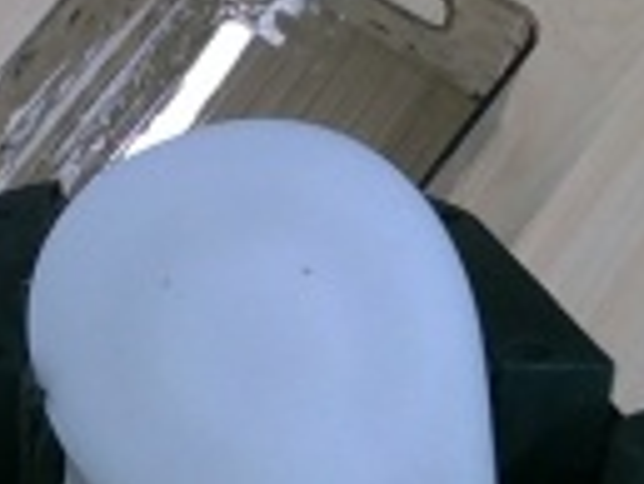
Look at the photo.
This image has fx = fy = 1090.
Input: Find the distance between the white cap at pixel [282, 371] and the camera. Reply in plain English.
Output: The white cap at pixel [282, 371] appears at a camera distance of 8.1 cm.
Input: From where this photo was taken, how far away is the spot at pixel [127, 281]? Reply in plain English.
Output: The estimated depth of the spot at pixel [127, 281] from the camera is 8.5 cm.
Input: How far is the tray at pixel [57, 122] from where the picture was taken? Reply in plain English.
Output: Measured from the camera, the tray at pixel [57, 122] is 45.5 cm away.
